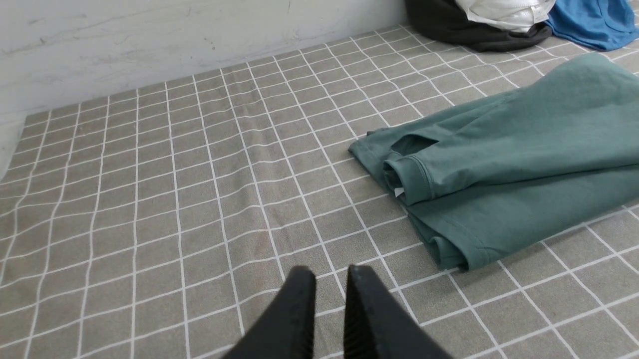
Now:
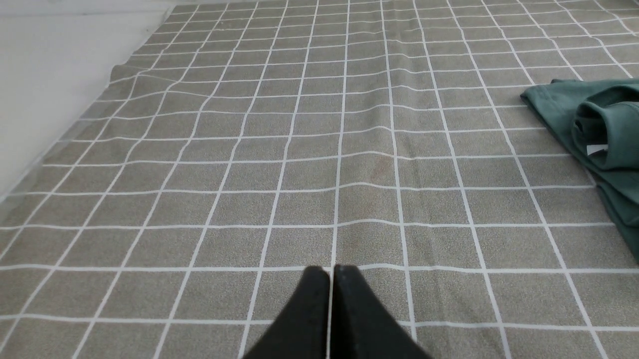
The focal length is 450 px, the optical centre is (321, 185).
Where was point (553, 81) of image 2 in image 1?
[368, 133]
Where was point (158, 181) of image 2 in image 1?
[76, 310]
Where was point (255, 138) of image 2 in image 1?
[149, 243]
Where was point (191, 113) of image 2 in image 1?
[84, 235]
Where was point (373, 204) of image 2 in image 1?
[261, 277]
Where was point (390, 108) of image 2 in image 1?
[255, 186]
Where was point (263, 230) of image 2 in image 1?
[181, 327]
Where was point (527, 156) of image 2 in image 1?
[361, 203]
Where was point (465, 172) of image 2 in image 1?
[321, 228]
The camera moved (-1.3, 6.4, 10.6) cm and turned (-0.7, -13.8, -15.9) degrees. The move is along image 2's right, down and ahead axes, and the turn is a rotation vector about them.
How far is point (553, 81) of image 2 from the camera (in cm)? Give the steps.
In image 1: (368, 133)
Lens distortion: small
With the camera's turn undone = (368, 133) rotated by (0.7, 13.8, 15.9) degrees = (496, 156)
Disparity in y = 156 - 81 = 75 px
Pixels from centre = 156 - 185 = -29 px
Depth = (focal length * move down - pixels from centre * move ahead) / disparity = (450 * 6.4 - (-29) * 10.6) / 75 = (2880 - (-307.4)) / 75 = 3187.4 / 75 = 42.5 cm
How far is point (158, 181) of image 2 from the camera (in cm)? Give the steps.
In image 1: (76, 310)
Lens distortion: small
With the camera's turn undone = (76, 310) rotated by (0.7, 13.8, 15.9) degrees = (181, 242)
Disparity in y = 242 - 181 = 61 px
Pixels from centre = 242 - 185 = 57 px
Depth = (focal length * move down - pixels from centre * move ahead) / disparity = (450 * 6.4 - 57 * 10.6) / 61 = (2880 - 604.2) / 61 = 2275.8 / 61 = 37.3 cm
